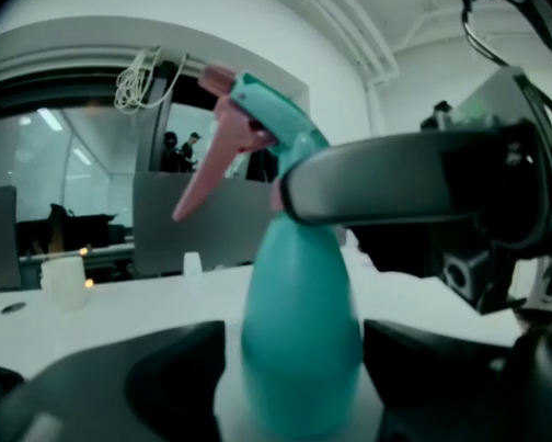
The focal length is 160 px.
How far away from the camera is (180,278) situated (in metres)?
0.361

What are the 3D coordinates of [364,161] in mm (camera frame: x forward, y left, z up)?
(60, -35, 25)

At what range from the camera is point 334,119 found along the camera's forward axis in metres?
1.079

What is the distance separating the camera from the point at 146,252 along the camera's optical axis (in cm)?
33.2

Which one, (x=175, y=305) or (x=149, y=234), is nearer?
(x=175, y=305)

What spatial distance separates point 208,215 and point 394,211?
0.417 meters

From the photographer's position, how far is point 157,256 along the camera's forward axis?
13.58 inches

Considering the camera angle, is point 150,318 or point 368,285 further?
point 368,285

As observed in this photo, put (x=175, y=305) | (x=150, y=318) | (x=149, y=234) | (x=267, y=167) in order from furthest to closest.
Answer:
(x=267, y=167) > (x=149, y=234) > (x=175, y=305) > (x=150, y=318)

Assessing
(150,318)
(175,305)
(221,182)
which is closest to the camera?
(150,318)

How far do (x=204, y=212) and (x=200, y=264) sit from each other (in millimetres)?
134

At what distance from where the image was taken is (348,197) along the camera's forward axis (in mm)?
65

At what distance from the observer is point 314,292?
62mm

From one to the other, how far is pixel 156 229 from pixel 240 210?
21.7 centimetres

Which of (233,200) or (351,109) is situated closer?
(233,200)

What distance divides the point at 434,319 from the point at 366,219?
223 mm

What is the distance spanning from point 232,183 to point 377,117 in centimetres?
198.2

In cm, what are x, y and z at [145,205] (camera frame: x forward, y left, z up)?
(33.3, 29.8, 4.1)

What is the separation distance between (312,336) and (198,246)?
0.400 m

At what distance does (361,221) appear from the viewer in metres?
0.066

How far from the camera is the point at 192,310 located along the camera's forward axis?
0.216 m

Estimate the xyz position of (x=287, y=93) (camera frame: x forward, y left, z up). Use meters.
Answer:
(0.973, -0.057, 0.849)

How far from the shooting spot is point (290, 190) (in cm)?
7.6
